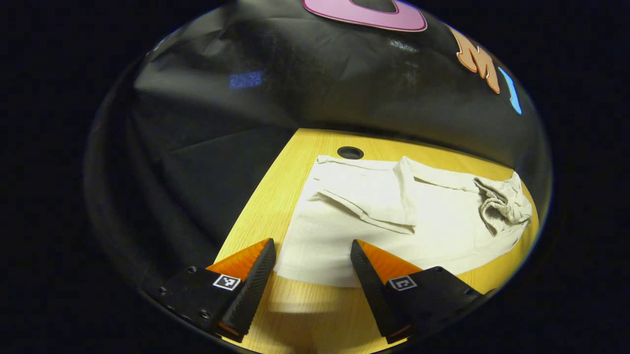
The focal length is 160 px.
Distance (the wooden table located at (x=275, y=196), the spot at pixel (x=387, y=234)) = 16cm
Distance (the spot at pixel (x=379, y=147), the spot at pixel (x=356, y=232)) = 27cm
Distance (the spot at pixel (x=261, y=162), the spot at pixel (x=387, y=188)) = 36cm
Distance (the spot at pixel (x=423, y=254), the spot at pixel (x=407, y=184)) = 12cm
more remote of the spot at pixel (x=356, y=232) and the wooden table located at (x=275, y=196) = the wooden table located at (x=275, y=196)
